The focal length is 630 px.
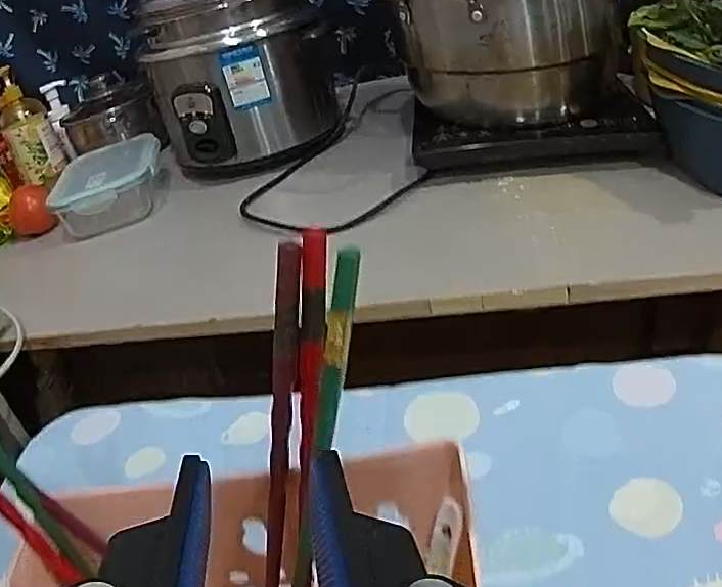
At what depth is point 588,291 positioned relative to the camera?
49.8 cm

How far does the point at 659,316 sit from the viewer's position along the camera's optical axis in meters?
0.66

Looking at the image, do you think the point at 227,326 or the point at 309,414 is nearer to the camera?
the point at 309,414

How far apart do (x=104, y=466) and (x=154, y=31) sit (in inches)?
21.72

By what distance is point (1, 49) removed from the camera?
1031 mm

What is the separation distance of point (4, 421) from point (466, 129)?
63.7cm

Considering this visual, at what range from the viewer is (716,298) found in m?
0.63

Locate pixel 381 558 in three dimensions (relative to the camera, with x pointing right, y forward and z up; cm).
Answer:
(0.4, 8.9, -3.9)

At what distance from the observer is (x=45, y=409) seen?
0.76m

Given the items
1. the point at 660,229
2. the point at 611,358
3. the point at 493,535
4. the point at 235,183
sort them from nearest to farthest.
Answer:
the point at 493,535 → the point at 660,229 → the point at 611,358 → the point at 235,183

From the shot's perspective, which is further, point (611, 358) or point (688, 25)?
point (611, 358)

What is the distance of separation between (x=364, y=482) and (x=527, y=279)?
314mm

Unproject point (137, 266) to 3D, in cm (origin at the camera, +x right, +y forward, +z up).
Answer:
(-24.9, 67.9, 3.2)

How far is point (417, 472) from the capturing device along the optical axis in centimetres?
24.5

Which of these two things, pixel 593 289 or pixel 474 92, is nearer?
pixel 593 289

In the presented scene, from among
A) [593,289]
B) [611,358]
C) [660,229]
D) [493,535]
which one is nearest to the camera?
[493,535]

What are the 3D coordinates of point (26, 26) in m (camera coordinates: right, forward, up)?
(-0.617, 1.009, 0.524)

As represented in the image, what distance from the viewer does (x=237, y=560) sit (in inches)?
10.67

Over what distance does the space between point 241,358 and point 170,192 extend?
0.32 metres

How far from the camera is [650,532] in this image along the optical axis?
331 mm

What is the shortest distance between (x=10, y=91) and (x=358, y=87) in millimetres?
592

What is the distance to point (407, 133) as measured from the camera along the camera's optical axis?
83.9 cm

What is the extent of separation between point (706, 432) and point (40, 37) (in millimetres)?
1209
